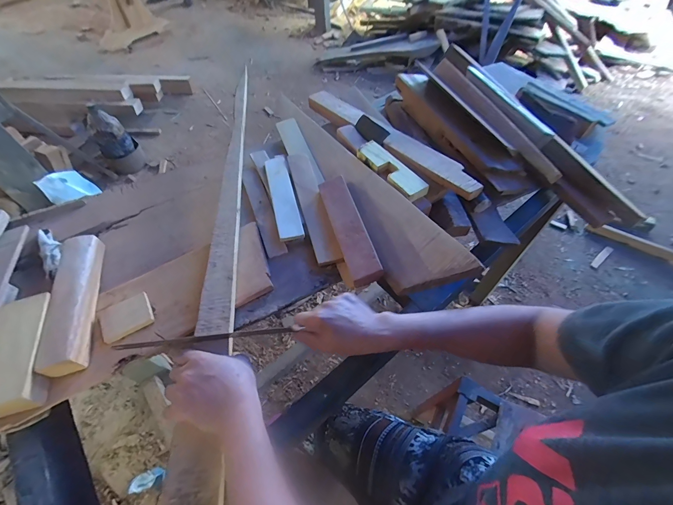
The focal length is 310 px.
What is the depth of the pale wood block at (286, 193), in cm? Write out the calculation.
Edge pixels: (273, 158), (294, 239)
Real span ≈ 16.2 cm
Span in pixels = sqrt((294 - 273)^2 + (239 - 158)^2) = 84 px
Depth = focal length * real span / span in pixels = 310 * 16.2 / 84 = 59.8 cm
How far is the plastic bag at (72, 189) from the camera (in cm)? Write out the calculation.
Edge pixels: (33, 182), (102, 192)
Real span ≈ 31.4 cm
Span in pixels = sqrt((102 - 33)^2 + (192 - 182)^2) = 70 px
Depth = focal length * real span / span in pixels = 310 * 31.4 / 70 = 139.1 cm
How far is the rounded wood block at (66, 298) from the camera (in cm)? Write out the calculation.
Edge pixels: (91, 235), (58, 377)
Real span ≈ 21.9 cm
Span in pixels = sqrt((91 - 58)^2 + (377 - 235)^2) = 146 px
Depth = focal length * real span / span in pixels = 310 * 21.9 / 146 = 46.5 cm
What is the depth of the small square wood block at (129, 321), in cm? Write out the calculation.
Edge pixels: (100, 329), (151, 306)
Real span ≈ 8.2 cm
Span in pixels = sqrt((151 - 100)^2 + (329 - 306)^2) = 56 px
Depth = focal length * real span / span in pixels = 310 * 8.2 / 56 = 45.4 cm
